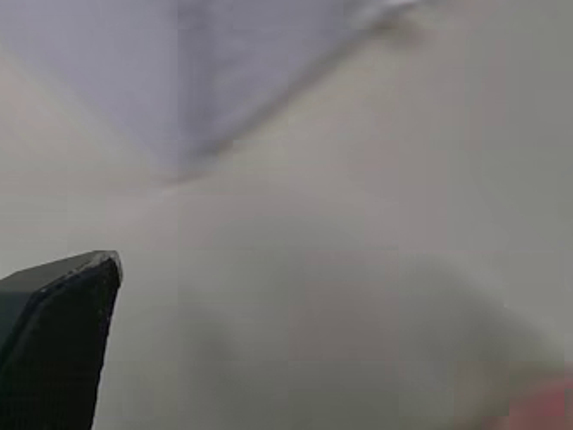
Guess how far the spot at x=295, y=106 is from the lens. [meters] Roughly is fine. Roughly 0.22 m.
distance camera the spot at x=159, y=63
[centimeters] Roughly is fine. The spot at x=159, y=63 sits about 17 cm away.
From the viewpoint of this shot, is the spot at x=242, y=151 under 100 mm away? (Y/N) N
